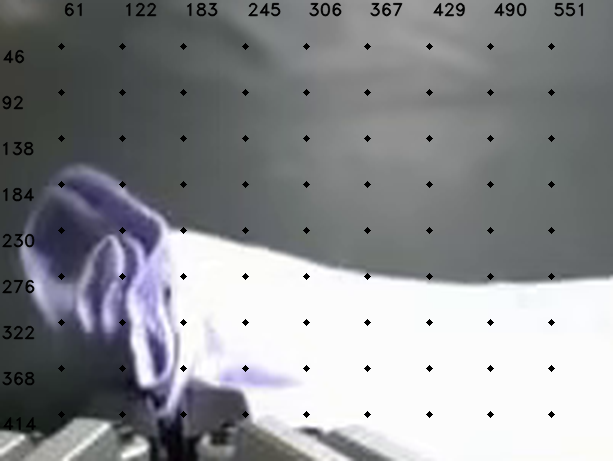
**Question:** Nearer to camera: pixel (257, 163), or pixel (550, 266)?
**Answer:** pixel (550, 266)

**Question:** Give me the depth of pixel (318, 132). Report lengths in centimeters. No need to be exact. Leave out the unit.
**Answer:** 44

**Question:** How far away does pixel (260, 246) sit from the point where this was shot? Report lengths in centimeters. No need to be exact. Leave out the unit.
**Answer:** 37

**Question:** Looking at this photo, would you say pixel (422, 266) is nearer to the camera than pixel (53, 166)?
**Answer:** yes

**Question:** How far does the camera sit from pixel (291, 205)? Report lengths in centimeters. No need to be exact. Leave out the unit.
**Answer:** 39

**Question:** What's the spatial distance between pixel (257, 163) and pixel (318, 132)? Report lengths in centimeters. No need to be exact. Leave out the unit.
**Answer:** 4

